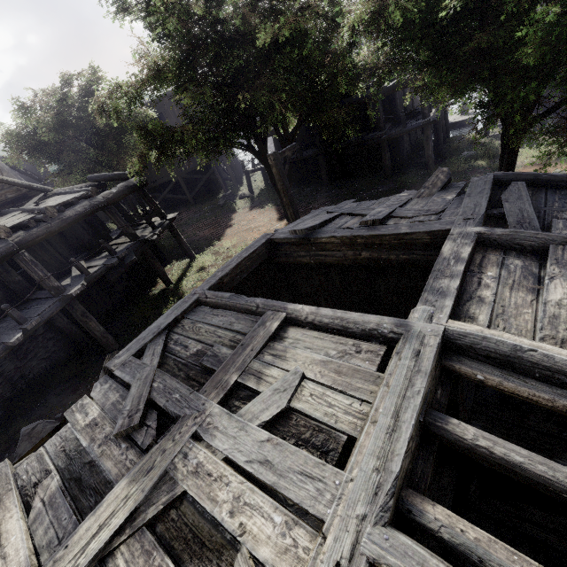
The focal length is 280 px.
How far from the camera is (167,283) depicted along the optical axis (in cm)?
1455

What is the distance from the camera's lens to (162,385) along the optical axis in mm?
4109

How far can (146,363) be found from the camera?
4.70 metres

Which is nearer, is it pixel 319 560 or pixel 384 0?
pixel 319 560

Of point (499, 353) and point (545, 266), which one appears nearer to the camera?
point (499, 353)

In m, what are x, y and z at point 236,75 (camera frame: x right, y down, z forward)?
(-1.90, -8.31, 11.34)

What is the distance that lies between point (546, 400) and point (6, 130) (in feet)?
98.2

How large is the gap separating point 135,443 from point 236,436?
59.6 inches

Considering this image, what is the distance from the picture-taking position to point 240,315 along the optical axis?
5023mm

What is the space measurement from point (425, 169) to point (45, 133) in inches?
962

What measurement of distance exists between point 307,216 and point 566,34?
5.80 m

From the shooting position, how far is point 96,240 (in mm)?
13883

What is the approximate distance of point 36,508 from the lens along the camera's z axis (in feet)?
10.8

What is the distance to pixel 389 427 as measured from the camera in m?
2.56

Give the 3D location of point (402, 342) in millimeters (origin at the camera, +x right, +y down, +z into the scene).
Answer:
(1375, 680, 3271)

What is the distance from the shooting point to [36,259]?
1159 centimetres

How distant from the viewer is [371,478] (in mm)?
2293

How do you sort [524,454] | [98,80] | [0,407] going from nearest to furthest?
[524,454]
[0,407]
[98,80]

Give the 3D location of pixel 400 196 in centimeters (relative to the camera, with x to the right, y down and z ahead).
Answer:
(311, -233, 757)

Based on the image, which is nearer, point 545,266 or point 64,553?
point 64,553

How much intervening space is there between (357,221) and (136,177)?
38.1ft

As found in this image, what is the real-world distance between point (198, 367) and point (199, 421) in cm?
110

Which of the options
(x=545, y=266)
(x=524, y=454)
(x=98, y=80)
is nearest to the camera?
(x=524, y=454)
